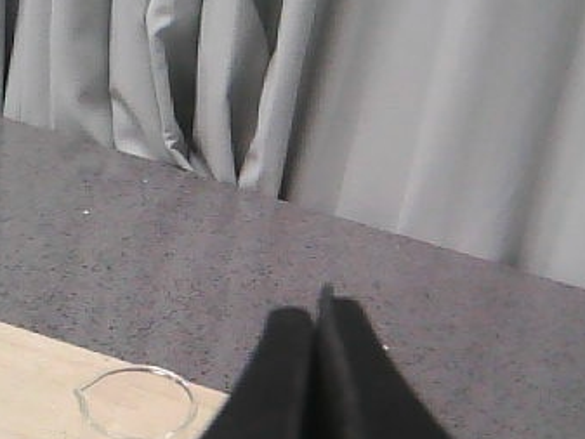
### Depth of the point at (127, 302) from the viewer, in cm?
Around 58.2 cm.

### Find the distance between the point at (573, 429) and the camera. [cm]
It's roughly 54.8 cm from the lens.

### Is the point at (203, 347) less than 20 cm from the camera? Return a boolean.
False

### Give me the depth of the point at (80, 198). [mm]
Somewhere near 709 mm.

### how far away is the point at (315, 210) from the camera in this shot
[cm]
Maybe 77.7 cm.

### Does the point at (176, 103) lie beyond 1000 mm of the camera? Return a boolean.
False

